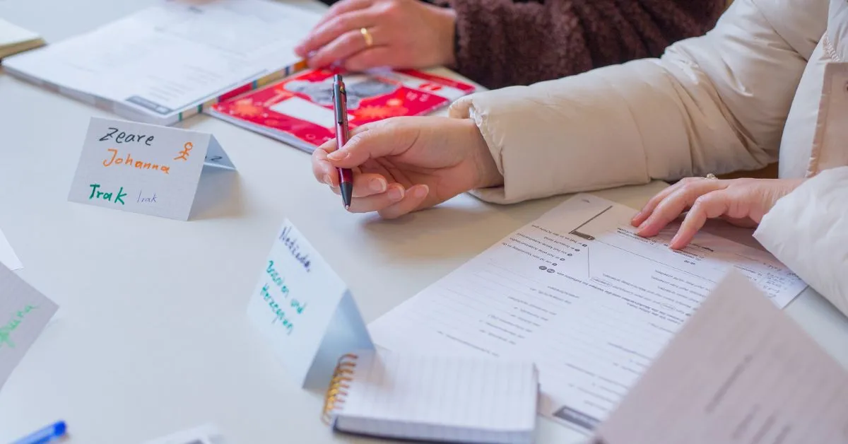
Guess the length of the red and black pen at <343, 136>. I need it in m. 0.129m
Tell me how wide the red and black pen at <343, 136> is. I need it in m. 0.013m
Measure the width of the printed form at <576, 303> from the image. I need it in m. 0.187m
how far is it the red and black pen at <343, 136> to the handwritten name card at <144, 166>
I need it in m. 0.191m
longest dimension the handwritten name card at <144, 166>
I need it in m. 0.149m
